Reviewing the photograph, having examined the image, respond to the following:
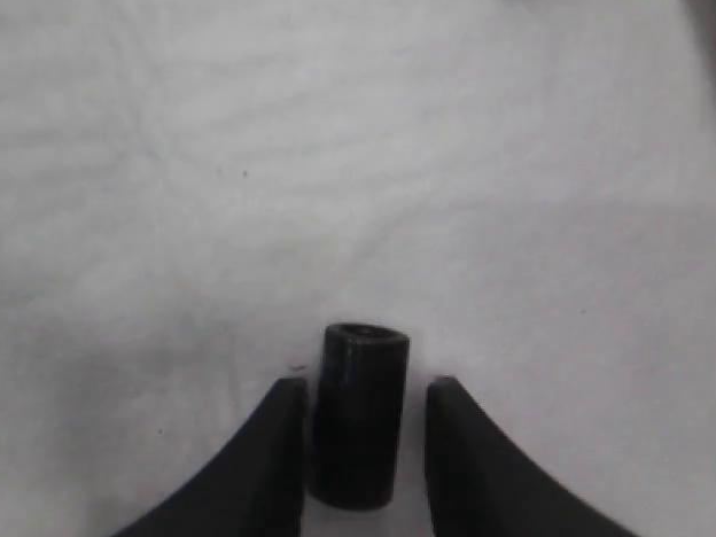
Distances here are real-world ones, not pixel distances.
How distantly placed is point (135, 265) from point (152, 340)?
0.015m

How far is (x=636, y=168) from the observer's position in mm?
123

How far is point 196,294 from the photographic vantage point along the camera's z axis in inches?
4.50

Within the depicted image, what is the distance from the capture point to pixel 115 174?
110mm

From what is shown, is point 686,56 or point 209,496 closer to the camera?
point 209,496

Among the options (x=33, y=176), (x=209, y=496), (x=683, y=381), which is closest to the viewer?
(x=209, y=496)

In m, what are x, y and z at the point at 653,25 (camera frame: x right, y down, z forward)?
(0.064, -0.052, 0.119)

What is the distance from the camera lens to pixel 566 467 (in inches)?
5.11

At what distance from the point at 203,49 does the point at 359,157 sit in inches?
1.45

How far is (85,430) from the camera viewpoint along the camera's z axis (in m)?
0.115

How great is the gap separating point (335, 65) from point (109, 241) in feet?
0.186

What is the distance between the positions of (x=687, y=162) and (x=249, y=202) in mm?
96

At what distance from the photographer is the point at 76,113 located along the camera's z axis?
10.7 cm

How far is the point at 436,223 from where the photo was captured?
119mm

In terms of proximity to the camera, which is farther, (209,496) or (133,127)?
(133,127)

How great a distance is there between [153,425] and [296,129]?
6.7 centimetres

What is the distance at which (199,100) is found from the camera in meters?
0.110

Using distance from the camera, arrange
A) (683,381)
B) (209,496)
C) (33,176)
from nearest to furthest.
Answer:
(209,496) → (33,176) → (683,381)

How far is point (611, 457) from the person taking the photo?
5.16 inches

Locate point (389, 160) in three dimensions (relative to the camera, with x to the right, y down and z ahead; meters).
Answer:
(0.007, -0.023, 0.116)

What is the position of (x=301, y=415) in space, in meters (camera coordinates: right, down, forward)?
(-0.009, 0.023, 0.091)

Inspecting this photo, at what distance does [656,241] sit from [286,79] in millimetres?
88

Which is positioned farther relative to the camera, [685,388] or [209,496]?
[685,388]
